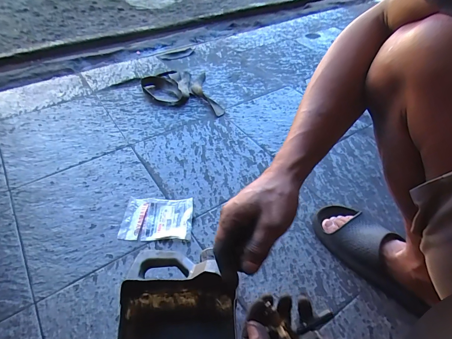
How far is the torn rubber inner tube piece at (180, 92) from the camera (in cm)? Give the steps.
Opposite edges: (142, 89), (224, 109)
True span ≈ 28.2 cm
Apparent span = sqrt((224 - 142)^2 + (109 - 89)^2) = 84 px
Focal length ≈ 280 px
Depth = focal length * true span / apparent span = 280 * 28.2 / 84 = 94.0 cm
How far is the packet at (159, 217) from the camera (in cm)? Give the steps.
Opposite edges: (120, 223), (191, 223)
True span ≈ 15.4 cm
Apparent span = 191 - 120 = 71 px
Depth = focal length * true span / apparent span = 280 * 15.4 / 71 = 60.7 cm
